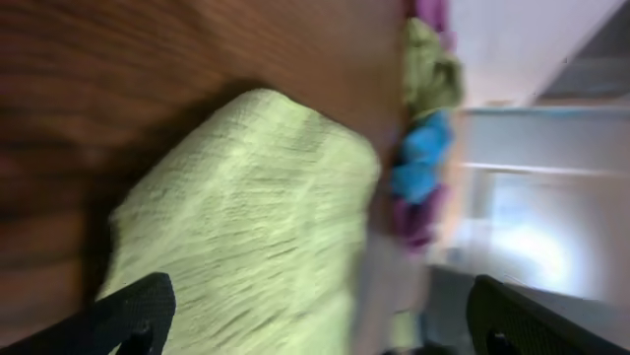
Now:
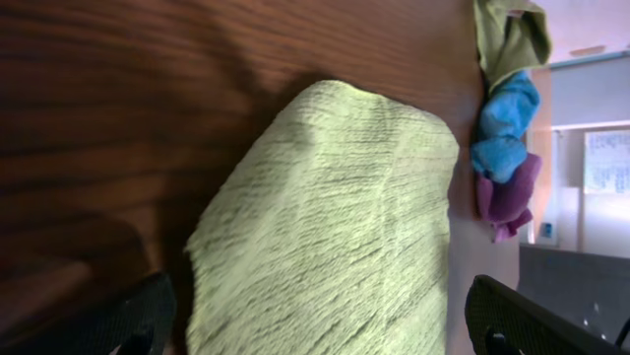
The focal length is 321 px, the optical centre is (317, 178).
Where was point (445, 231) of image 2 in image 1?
[359, 240]
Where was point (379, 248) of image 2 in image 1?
[295, 248]
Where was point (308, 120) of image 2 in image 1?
[243, 121]
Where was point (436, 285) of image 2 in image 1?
[346, 289]
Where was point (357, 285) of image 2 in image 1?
[271, 278]
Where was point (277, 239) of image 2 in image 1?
[200, 223]
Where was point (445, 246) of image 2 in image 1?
[358, 254]
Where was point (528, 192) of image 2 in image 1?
[439, 214]
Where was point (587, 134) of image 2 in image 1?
[492, 174]
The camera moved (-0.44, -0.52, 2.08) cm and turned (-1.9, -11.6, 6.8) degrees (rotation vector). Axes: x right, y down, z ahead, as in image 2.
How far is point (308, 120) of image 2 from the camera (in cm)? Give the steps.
Match in image 1: (243, 121)
Lens distortion: small
Without the rotation = (243, 121) rotated by (1.9, 11.6, -6.8) degrees = (302, 117)
Disparity in x = 302 - 308 = -6 px, too small to triangulate
Estimated depth ≈ 14.0 cm
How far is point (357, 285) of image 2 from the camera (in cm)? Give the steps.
Match in image 1: (271, 278)
Lens distortion: small
Without the rotation = (271, 278) rotated by (1.9, 11.6, -6.8) degrees = (348, 267)
Disparity in y = 267 - 285 = -18 px
Pixels from centre = 267 - 178 = 89 px
Depth = (focal length · move down - pixels from centre · move ahead) / disparity = (321 · (-0.52) - 89 · 2.08) / (-18) = (-166.92 - 185.12) / (-18) = -352.04 / (-18) = 19.6 cm
